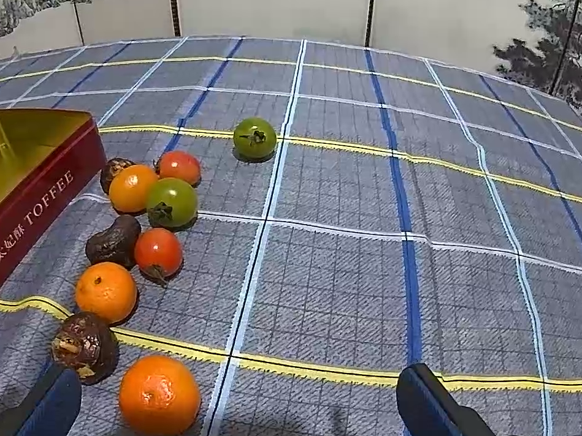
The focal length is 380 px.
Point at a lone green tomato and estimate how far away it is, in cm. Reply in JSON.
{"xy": [254, 138], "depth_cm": 30.1}
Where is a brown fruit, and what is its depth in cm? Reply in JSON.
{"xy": [86, 346], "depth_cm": 18.6}
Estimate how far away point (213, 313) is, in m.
0.226
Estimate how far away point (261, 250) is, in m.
0.257
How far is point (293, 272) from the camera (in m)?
0.244
